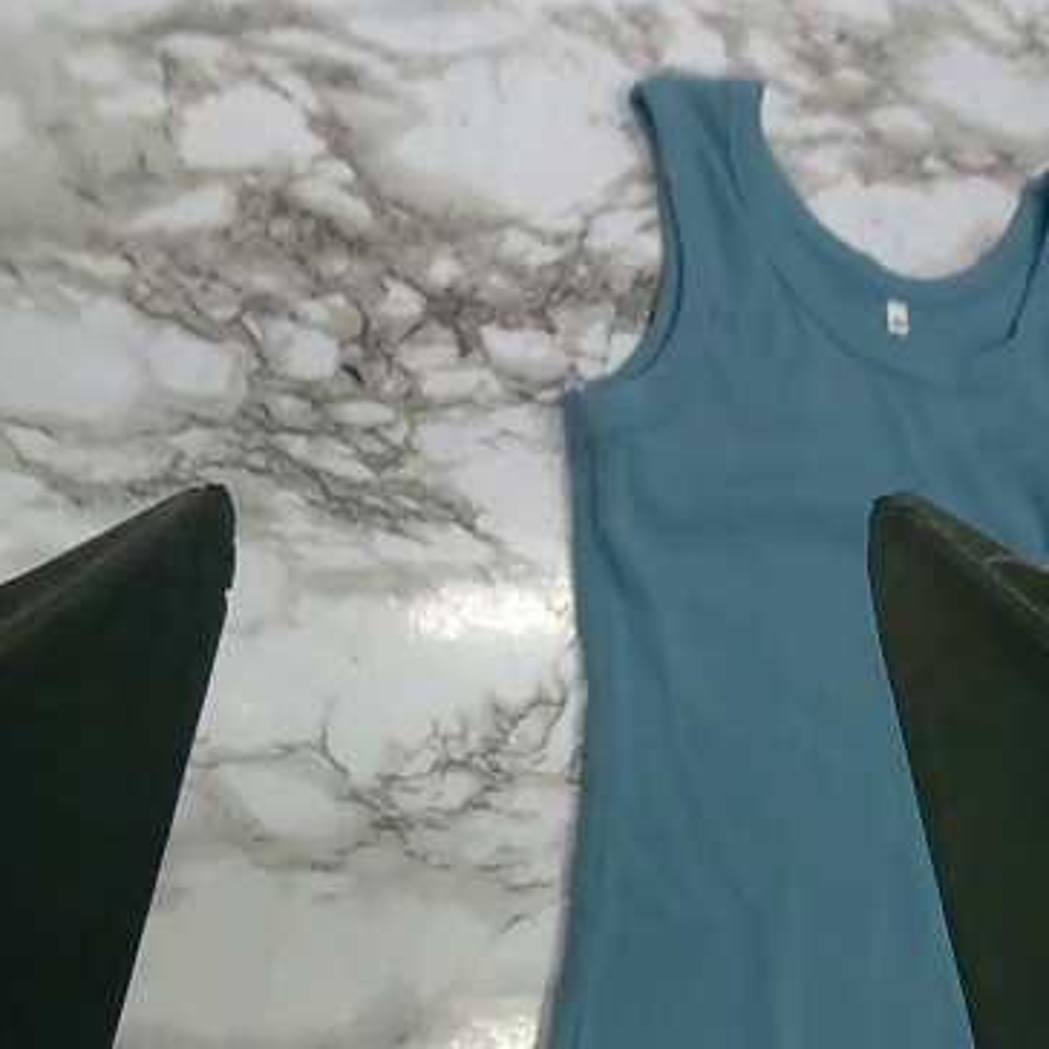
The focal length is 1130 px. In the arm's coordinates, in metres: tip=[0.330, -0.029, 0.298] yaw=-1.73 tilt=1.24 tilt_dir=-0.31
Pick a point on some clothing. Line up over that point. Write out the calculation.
Clothing: pixel (756, 903)
Spot straight below the gripper: (252, 667)
Offset right in the image ≈ 0.203 m
Offset up in the image ≈ -0.087 m
Image right, in the arm's axes = (cos(yaw), sin(yaw)) = (cos(-1.73), sin(-1.73)) = (-0.159, -0.987)
Image up, in the arm's axes = (-sin(yaw), cos(yaw)) = (0.987, -0.159)
Move = offset right × image right + offset up × image up = 0.203 × (-0.159, -0.987) + (-0.087) × (0.987, -0.159) = (-0.118, -0.187) m
Goal = tip + move = (0.330, -0.029) + (-0.118, -0.187) = (0.212, -0.216) m
Length of the move = √((-0.118)² + (-0.187)²) = 0.221 m
Already lined up (within 0.02 m)? 0.221 ≥ 0.02, so no
